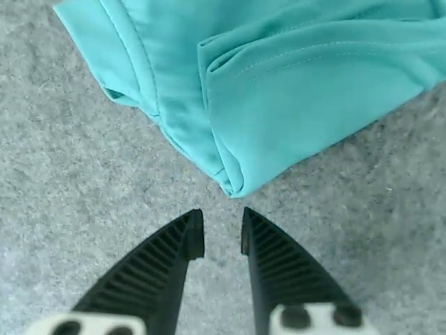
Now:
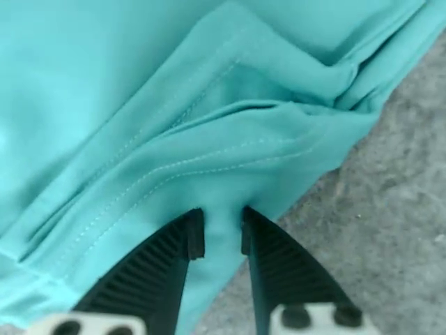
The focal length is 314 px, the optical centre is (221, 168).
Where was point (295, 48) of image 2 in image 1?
out of view
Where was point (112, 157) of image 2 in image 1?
[300, 19]
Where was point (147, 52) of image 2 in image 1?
out of view
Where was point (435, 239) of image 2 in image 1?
out of view
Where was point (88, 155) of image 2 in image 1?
[284, 11]
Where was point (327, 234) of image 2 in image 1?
[405, 145]
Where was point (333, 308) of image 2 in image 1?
on the gripper
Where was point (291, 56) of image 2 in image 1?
out of view
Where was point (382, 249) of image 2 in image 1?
[433, 171]
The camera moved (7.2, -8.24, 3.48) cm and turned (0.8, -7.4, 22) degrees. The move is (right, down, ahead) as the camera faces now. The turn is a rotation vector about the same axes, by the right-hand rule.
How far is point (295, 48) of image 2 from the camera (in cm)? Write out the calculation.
Same point in image 1: out of view, so can't triangulate
Estimated depth ≈ 10.6 cm
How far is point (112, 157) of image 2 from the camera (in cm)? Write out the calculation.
Same point in image 1: (300, 19)
Lens distortion: small
Corrected for the turn = (300, 19) rotated by (-0.8, 7.4, -22) degrees = (280, -7)
Disparity in x = 280 - 112 = 168 px
Pixels from centre = 280 - 221 = 59 px
Depth = (focal length · move right - pixels from centre · move ahead) / disparity = (314 · 7.2 - 59 · 3.48) / 168 = (2260.8 - 205.32) / 168 = 2055.48 / 168 = 12.2 cm
